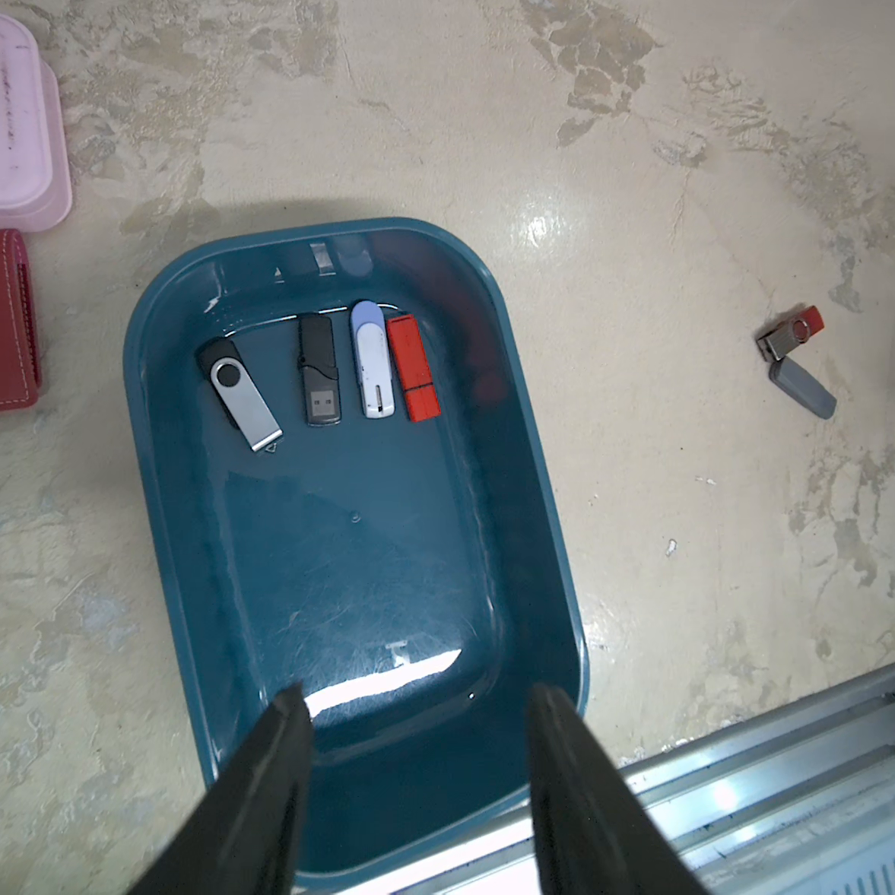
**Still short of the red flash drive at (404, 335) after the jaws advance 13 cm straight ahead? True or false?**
true

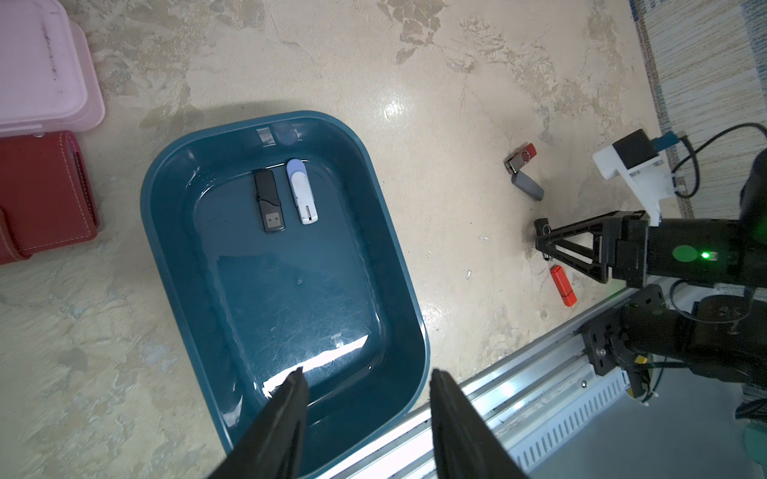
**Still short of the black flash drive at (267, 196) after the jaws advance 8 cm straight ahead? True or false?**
true

